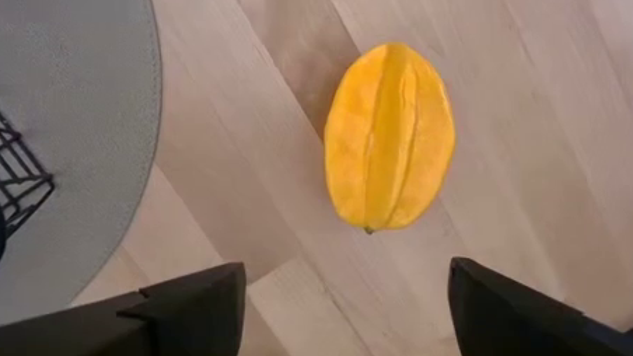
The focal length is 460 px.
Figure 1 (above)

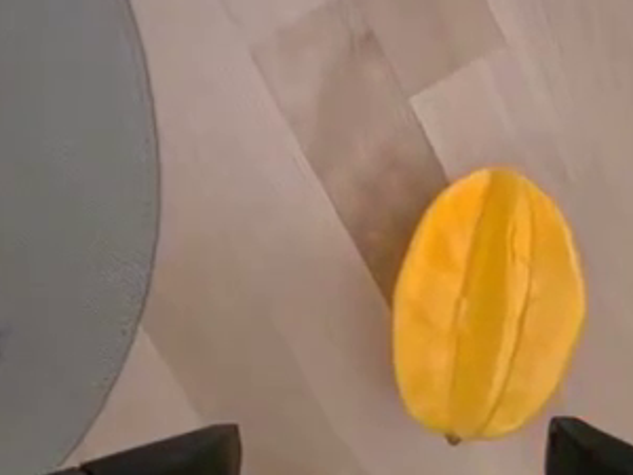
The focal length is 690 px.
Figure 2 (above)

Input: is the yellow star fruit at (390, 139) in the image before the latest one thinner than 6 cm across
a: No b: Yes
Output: a
